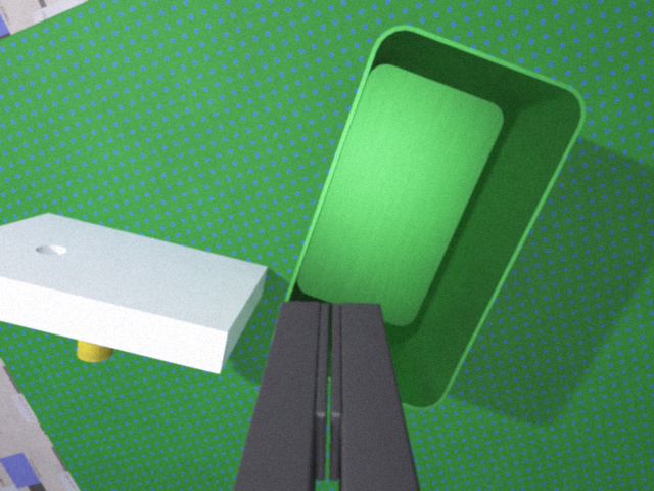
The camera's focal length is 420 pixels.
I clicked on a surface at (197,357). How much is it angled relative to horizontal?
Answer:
0°
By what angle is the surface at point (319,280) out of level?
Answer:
0°
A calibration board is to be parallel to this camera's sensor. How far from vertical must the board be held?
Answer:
74°
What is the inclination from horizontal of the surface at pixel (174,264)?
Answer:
90°
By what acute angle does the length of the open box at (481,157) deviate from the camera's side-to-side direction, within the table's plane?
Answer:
71°
